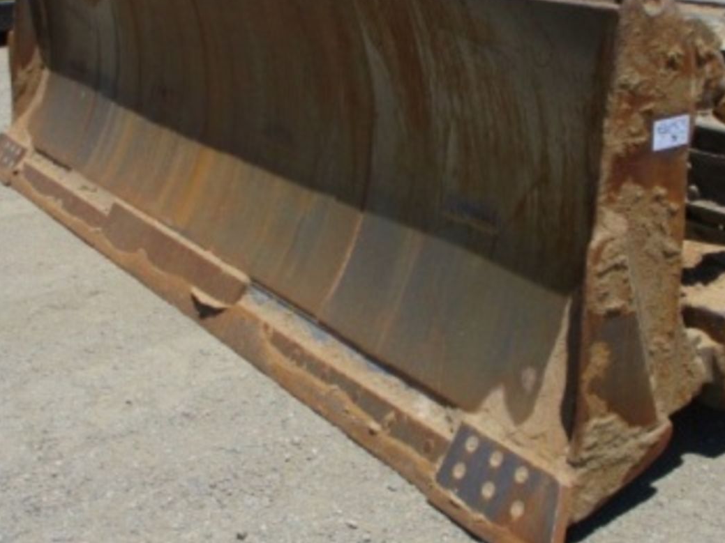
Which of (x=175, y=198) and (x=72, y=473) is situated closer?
(x=72, y=473)

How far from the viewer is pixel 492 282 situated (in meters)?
3.19

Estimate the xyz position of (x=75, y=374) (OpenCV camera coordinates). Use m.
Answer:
(-0.98, 0.35, 3.98)

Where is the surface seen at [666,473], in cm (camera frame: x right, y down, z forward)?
(86, 57, 330)

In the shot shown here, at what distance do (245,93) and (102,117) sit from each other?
1262 mm

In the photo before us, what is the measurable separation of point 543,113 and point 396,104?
743mm

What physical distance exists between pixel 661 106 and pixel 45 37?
13.6 feet

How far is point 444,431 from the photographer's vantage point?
10.4ft

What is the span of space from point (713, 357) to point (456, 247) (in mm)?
789

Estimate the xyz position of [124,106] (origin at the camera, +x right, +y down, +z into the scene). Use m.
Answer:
(-1.10, -0.77, 5.27)

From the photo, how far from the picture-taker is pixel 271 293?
13.1 feet

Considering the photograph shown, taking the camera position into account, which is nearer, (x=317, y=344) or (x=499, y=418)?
(x=499, y=418)

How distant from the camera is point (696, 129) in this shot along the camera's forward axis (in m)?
3.93

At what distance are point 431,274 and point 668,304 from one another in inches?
30.3

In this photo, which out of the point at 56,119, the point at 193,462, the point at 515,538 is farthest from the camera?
the point at 56,119

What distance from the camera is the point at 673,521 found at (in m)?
3.08

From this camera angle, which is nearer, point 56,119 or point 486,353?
point 486,353

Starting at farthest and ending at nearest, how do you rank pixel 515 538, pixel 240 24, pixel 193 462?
1. pixel 240 24
2. pixel 193 462
3. pixel 515 538

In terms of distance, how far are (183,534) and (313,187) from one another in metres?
1.40

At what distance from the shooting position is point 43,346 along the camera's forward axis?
421 cm

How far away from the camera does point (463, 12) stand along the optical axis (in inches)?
119

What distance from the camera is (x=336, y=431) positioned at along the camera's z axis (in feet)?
11.5

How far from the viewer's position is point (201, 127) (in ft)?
15.4
